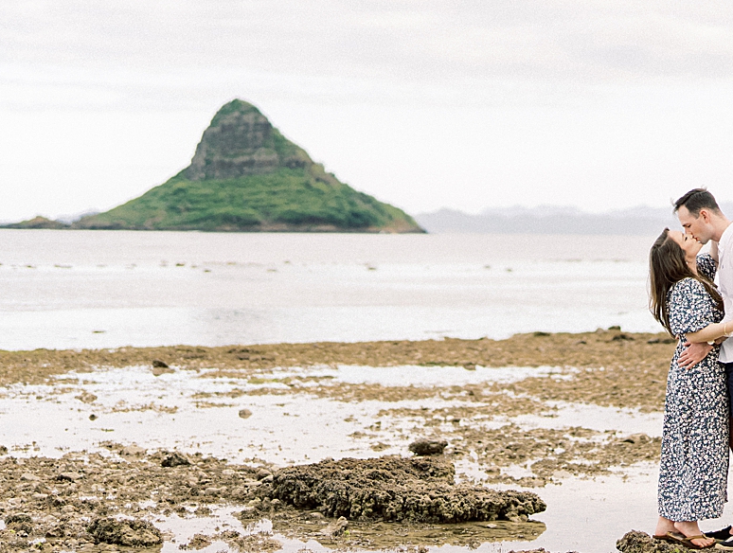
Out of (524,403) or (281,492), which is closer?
(281,492)

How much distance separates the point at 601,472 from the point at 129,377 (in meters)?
11.6

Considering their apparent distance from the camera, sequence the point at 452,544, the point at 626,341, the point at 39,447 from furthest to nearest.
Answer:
the point at 626,341 → the point at 39,447 → the point at 452,544

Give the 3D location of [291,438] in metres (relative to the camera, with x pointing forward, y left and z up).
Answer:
(14.07, 0.90, -1.99)

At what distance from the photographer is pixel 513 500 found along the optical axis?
31.7 feet

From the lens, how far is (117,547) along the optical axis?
28.6ft

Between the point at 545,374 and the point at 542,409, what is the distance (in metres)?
4.59

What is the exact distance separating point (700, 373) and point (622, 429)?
5.96m

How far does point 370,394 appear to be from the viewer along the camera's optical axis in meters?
18.4

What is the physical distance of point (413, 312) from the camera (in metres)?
40.2

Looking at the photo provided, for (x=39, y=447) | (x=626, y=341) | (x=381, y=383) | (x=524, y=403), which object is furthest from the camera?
(x=626, y=341)

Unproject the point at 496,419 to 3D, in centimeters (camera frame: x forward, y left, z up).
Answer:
(1531, -180, -197)

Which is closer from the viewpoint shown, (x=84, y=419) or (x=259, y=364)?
(x=84, y=419)

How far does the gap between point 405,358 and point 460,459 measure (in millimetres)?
11686

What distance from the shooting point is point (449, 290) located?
2229 inches

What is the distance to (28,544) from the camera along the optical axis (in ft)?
29.0

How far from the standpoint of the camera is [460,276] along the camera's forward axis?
74.6m

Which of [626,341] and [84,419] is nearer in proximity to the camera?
[84,419]

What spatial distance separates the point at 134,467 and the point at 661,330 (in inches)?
827

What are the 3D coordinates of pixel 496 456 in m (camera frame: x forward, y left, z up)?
(12.33, -1.44, -1.99)

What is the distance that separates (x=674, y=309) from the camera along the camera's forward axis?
8.47 meters

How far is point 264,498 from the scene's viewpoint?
10.3 meters

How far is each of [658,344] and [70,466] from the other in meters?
17.3
